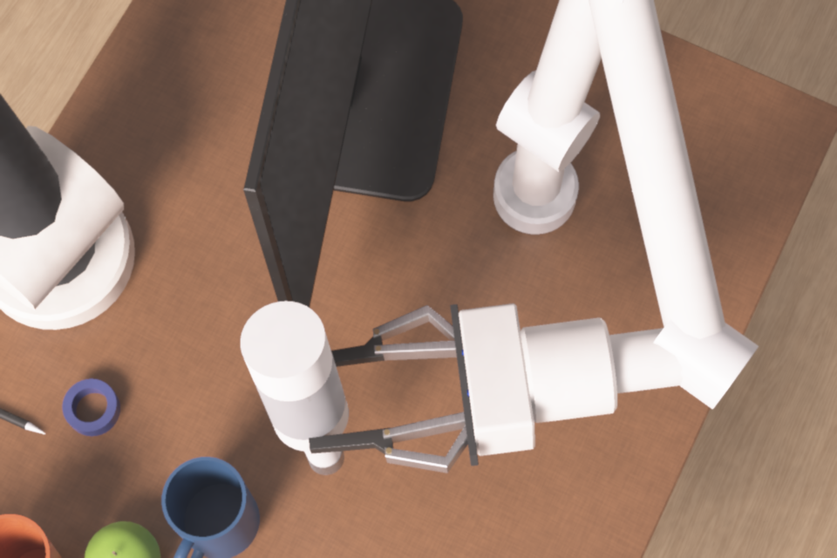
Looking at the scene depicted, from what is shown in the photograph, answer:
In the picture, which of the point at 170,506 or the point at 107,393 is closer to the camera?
the point at 170,506

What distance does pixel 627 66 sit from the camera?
107.9 cm

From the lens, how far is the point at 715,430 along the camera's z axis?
215.2 centimetres

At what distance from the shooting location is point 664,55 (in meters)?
1.09

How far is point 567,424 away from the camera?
4.468ft

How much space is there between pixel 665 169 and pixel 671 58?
411mm

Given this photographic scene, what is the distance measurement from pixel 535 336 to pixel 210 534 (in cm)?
37.9

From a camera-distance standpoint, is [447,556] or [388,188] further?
[388,188]

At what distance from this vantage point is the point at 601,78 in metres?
1.47

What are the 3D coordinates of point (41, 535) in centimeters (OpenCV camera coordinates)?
(-30.7, 20.9, 122.7)

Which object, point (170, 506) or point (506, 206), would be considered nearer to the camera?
point (170, 506)

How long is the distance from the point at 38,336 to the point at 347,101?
36.1 centimetres

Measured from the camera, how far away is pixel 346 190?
4.683ft

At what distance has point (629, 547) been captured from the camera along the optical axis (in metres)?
1.33

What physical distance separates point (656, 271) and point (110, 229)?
53.0 cm

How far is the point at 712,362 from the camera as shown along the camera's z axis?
3.688ft

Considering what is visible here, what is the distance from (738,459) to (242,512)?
108.8 cm

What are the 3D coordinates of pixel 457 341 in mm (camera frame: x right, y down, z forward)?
(30, 48, 1164)

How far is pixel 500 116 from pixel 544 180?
101 millimetres

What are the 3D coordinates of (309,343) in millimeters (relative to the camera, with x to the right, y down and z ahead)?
(-77, 46, 1056)

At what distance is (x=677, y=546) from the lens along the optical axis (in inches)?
82.66
